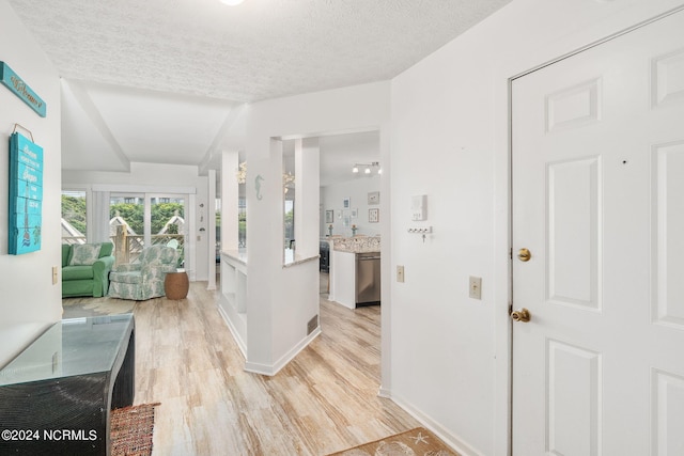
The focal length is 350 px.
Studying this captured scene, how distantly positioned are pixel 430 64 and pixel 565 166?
1138 millimetres

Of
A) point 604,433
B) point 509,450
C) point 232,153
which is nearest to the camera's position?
point 604,433

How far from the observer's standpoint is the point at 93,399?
1.36 metres

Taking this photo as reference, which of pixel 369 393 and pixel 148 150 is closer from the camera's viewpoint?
pixel 369 393

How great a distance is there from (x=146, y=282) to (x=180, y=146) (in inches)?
90.1

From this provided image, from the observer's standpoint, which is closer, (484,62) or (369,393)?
(484,62)

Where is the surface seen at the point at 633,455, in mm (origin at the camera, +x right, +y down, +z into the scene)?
(1018, 796, 1241)

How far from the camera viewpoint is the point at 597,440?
4.42ft

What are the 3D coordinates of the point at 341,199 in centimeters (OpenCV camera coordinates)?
(-2, -82, 1011)

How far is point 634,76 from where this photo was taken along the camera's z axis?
1229mm

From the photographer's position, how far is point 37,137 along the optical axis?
2.00m

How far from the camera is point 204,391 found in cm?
271

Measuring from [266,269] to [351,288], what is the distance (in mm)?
2508

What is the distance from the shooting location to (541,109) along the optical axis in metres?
1.55

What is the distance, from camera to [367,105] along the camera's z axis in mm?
2691

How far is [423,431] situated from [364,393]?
0.60 metres

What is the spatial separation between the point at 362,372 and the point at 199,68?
8.78ft

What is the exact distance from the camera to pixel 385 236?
8.64 ft

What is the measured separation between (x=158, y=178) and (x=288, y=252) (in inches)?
180

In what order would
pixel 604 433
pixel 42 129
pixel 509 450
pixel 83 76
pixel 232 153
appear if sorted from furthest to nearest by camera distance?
pixel 232 153
pixel 83 76
pixel 42 129
pixel 509 450
pixel 604 433

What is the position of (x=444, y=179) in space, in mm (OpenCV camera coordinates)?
(605, -285, 2105)

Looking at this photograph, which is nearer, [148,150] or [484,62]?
[484,62]

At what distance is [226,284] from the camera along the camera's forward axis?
5.04 m
